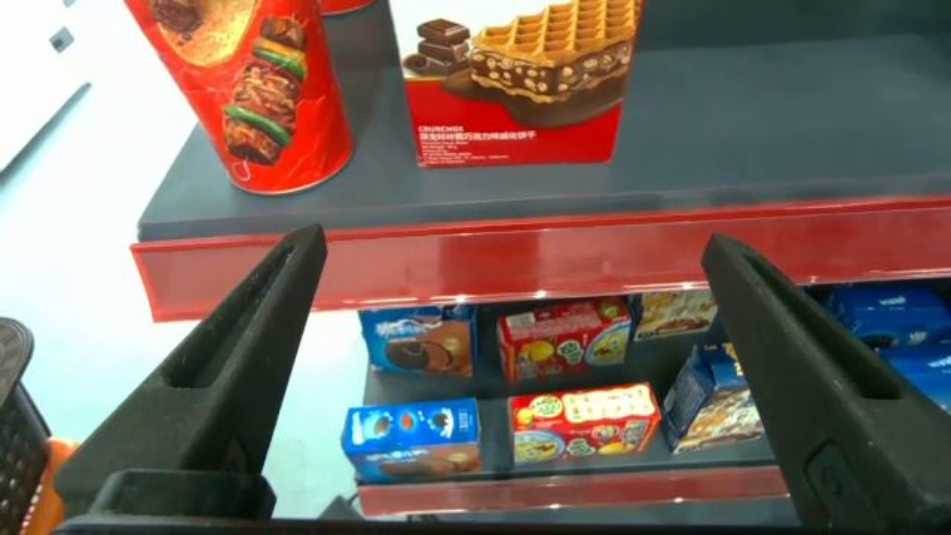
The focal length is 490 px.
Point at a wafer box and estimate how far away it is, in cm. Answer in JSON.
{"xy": [516, 66], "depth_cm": 18.9}
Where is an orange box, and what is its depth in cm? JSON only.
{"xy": [599, 421], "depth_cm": 47.4}
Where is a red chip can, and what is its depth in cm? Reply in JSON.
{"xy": [242, 51], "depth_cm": 17.6}
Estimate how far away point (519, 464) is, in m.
0.516
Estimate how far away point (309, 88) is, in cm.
19.6
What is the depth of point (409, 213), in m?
0.210
